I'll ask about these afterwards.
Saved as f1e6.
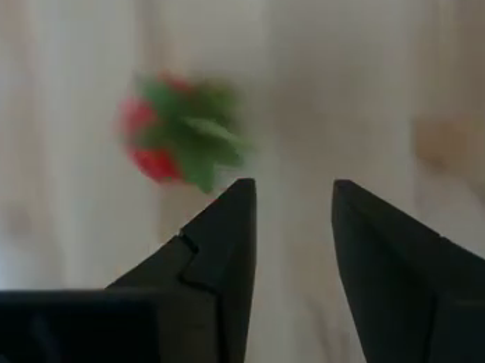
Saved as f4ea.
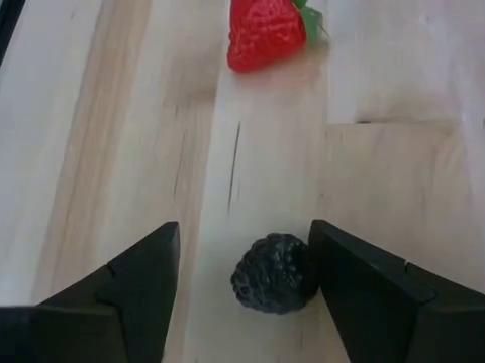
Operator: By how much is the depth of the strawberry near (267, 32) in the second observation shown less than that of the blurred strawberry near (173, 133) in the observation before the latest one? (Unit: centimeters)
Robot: 6.9
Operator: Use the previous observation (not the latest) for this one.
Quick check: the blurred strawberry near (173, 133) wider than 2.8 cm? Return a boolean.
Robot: true
